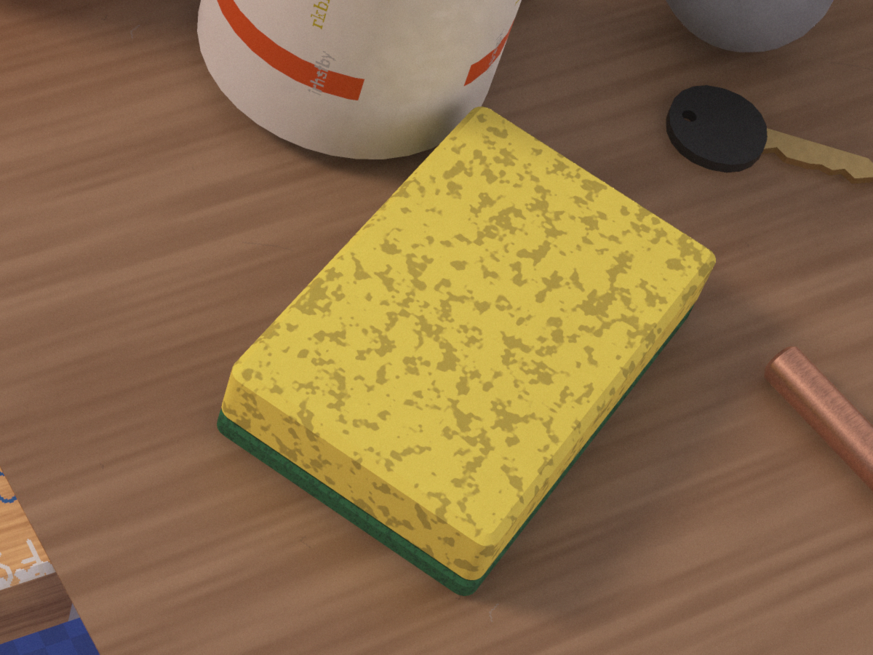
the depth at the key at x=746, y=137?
Maybe 68.2 cm.
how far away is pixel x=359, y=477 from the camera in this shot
Roughly 57.2 cm.
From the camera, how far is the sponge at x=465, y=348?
About 59.2 cm from the camera.
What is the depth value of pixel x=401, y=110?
I'd say 63.1 cm.
